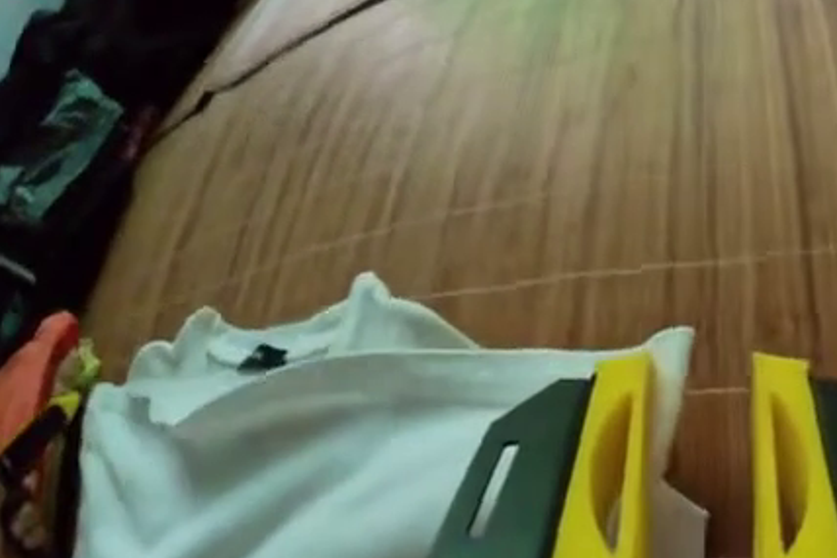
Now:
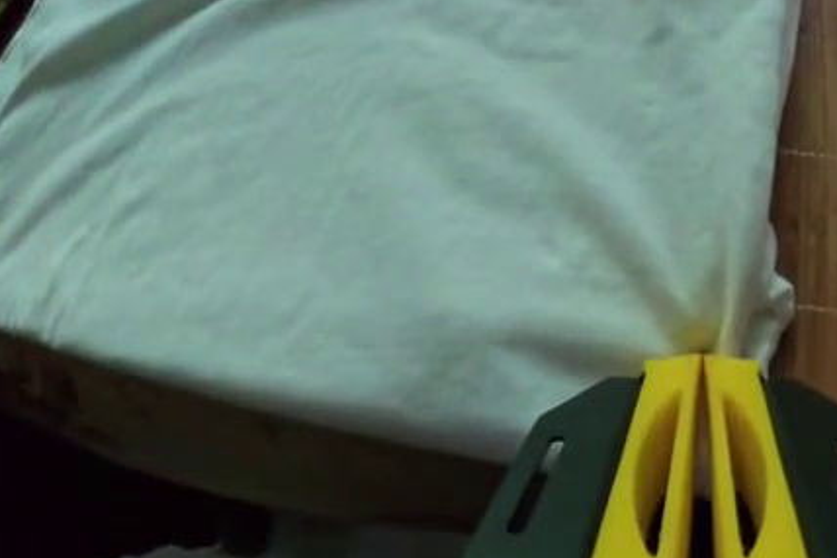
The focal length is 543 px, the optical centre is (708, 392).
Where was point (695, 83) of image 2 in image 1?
out of view
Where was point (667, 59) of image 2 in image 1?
out of view
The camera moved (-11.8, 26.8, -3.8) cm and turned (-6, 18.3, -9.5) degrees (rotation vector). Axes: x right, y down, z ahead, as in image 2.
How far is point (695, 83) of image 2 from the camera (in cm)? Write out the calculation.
Same point in image 1: out of view, so can't triangulate
Estimated depth ~ 20.0 cm
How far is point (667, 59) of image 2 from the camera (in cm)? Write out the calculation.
Same point in image 1: out of view, so can't triangulate
Estimated depth ~ 20.2 cm
